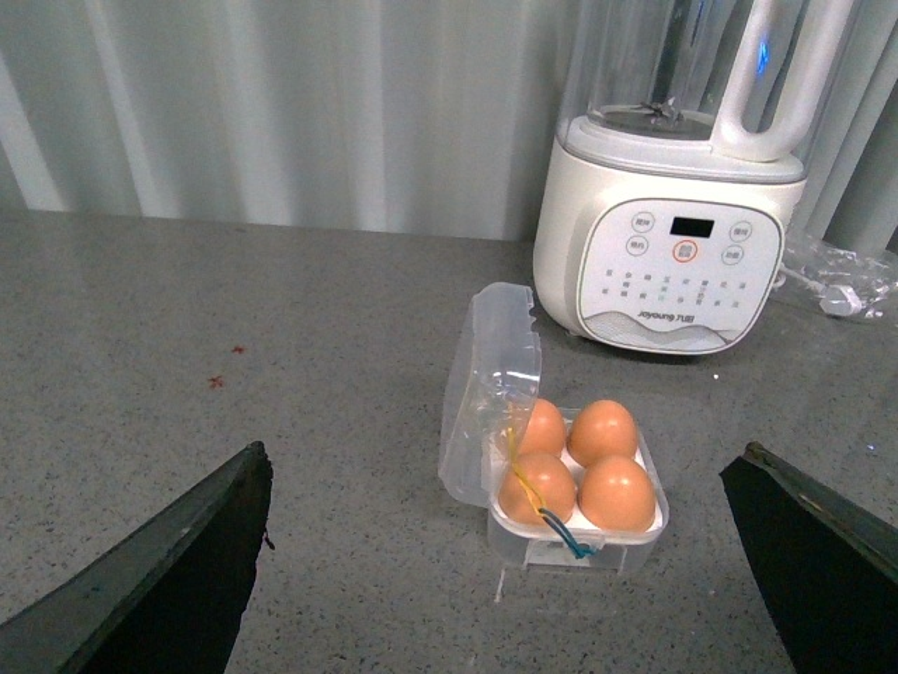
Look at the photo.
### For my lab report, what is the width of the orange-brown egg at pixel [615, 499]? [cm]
About 3.8 cm.

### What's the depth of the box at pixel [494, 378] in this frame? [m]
About 0.235 m.

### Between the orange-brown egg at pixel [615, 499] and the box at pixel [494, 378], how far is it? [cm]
About 10.8 cm.

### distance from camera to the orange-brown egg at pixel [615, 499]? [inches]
About 11.4 in.

